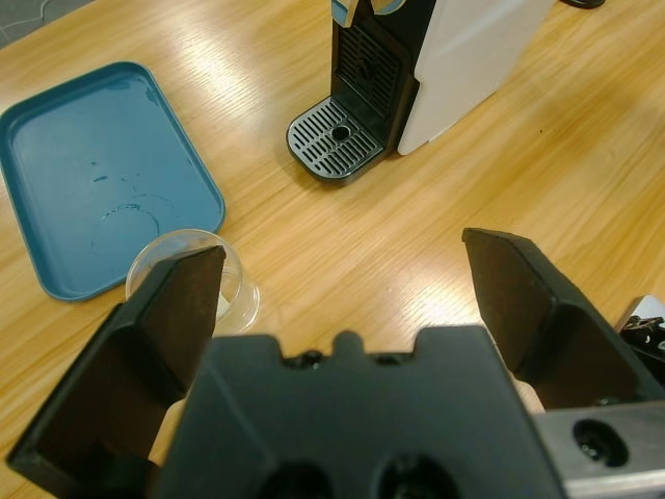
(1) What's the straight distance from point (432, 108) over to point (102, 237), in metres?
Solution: 0.33 metres
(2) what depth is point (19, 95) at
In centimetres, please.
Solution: 32 centimetres
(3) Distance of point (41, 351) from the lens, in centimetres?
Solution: 26 centimetres
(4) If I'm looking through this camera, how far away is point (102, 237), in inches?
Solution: 11 inches
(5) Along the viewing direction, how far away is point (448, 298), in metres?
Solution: 0.30 metres
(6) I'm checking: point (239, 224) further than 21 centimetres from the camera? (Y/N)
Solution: Y
